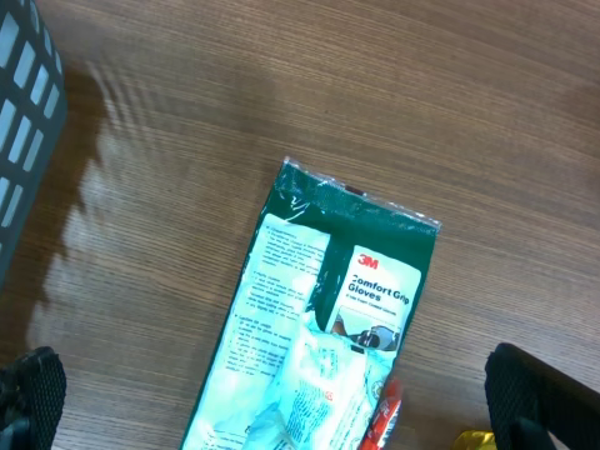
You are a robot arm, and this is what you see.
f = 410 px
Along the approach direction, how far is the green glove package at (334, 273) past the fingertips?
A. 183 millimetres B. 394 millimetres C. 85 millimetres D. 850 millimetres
A
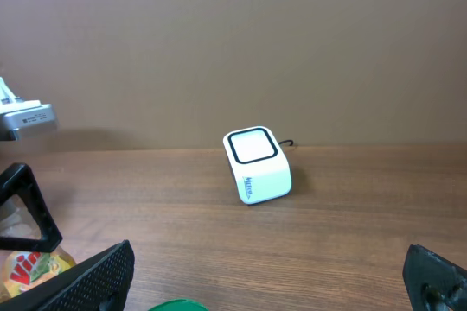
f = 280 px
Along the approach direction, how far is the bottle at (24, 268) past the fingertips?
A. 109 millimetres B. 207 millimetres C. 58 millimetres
A
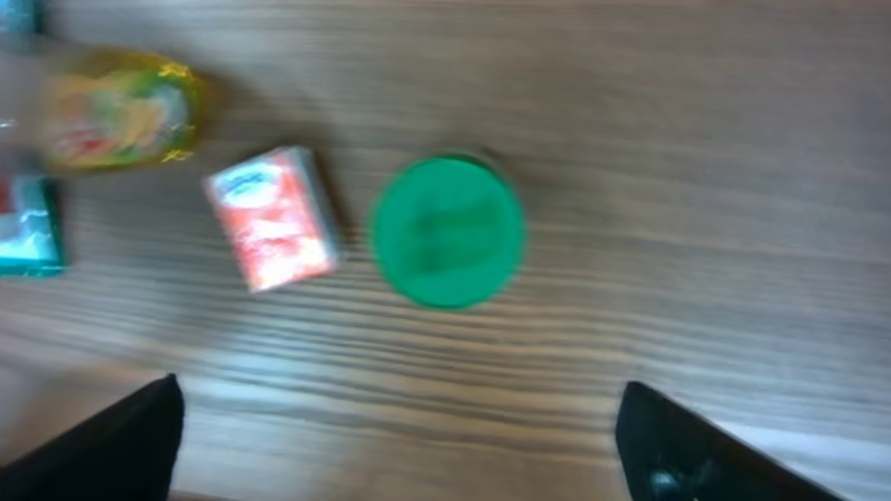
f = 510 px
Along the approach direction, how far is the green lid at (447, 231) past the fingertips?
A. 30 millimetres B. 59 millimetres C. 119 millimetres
C
